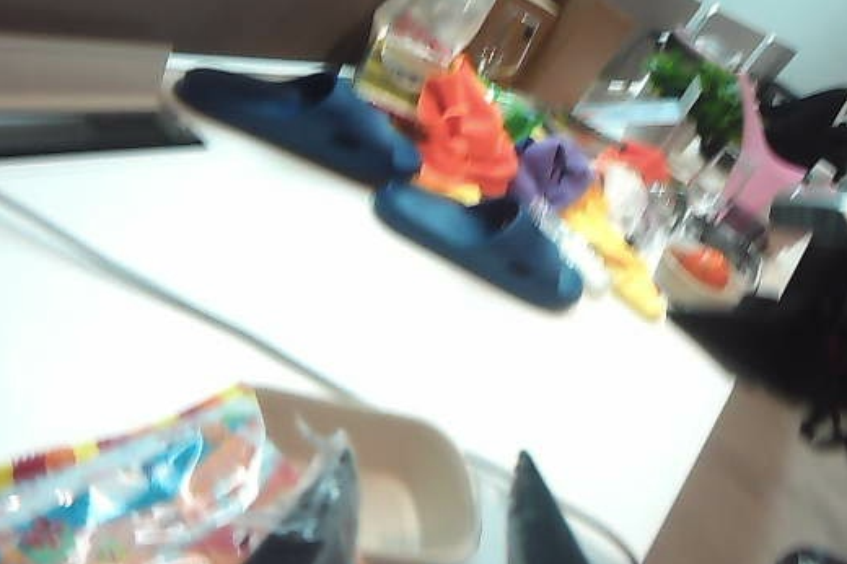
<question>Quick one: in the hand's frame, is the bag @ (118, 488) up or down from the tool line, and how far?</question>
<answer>Down: 14.4 cm.</answer>
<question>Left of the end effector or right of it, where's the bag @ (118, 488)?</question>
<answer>Left.</answer>
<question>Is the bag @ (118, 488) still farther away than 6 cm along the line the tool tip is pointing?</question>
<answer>Yes.</answer>
